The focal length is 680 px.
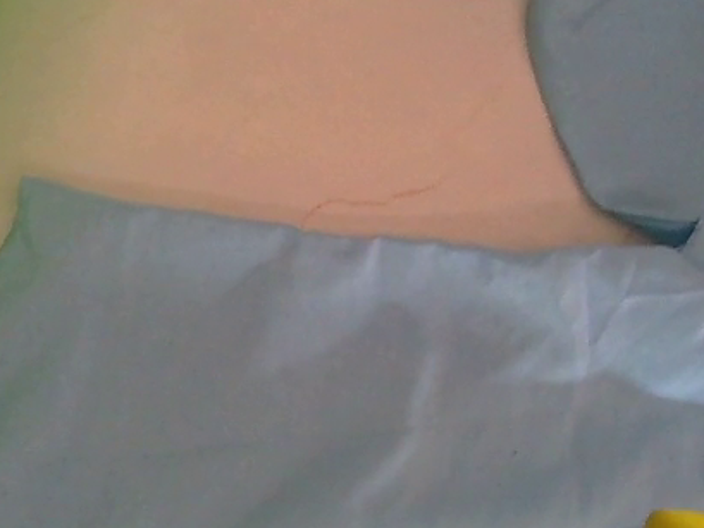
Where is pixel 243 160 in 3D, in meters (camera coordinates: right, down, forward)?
(-0.058, -0.054, 0.356)

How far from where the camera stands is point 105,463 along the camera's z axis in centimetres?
31.9

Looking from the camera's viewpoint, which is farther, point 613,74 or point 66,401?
point 613,74

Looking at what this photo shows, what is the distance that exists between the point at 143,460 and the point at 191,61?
0.680 ft

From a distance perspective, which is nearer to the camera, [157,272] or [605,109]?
[157,272]

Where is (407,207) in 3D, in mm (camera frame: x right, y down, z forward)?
(30, -31, 378)

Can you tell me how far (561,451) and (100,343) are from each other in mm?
257

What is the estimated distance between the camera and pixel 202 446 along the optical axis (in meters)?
0.332

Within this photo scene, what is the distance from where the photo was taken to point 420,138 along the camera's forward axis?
385 millimetres

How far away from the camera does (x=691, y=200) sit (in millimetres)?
426

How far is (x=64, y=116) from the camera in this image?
334 millimetres

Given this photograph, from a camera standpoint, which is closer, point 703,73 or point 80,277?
point 80,277

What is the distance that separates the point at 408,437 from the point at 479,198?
0.139 meters

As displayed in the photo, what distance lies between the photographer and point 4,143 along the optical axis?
32.5 cm

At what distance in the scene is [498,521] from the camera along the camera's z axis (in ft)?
1.209

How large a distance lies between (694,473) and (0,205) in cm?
41.0

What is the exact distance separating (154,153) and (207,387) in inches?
4.85

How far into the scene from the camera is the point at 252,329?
1.135 ft

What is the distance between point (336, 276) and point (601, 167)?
0.174 m

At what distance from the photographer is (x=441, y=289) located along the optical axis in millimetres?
375

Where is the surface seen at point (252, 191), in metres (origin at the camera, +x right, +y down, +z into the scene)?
(-0.053, -0.038, 0.356)
